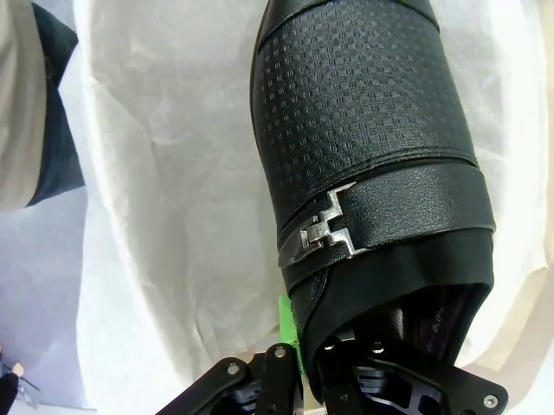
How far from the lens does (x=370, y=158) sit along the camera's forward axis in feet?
0.324

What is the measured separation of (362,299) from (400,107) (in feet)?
0.215

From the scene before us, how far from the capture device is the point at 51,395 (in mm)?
1428

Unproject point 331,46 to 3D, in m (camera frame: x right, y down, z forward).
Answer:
(0.017, -0.065, 0.100)

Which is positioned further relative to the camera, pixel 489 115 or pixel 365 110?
pixel 489 115

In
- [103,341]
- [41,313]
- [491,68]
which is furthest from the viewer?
[41,313]

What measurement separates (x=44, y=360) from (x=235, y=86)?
1.976m

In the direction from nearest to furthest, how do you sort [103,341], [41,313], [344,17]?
[344,17]
[103,341]
[41,313]

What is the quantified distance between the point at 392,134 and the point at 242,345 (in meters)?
0.229

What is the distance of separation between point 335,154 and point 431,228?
0.040 m

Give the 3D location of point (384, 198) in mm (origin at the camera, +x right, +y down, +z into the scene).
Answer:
(32, -8, 95)

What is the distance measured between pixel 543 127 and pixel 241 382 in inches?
15.10

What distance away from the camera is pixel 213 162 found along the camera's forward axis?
24.2 cm

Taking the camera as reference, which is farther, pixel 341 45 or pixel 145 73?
pixel 145 73

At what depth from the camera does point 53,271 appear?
1.157 meters

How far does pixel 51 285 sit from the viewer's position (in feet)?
3.870

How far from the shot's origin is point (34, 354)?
1.303 m

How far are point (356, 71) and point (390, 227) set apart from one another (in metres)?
0.056

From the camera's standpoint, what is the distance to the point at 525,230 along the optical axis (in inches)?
11.14

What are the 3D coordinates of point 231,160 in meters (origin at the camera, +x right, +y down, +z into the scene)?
(-0.042, -0.051, 0.244)

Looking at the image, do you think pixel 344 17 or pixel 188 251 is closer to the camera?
pixel 344 17

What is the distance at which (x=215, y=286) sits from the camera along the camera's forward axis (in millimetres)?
256

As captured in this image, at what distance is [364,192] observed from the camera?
98mm
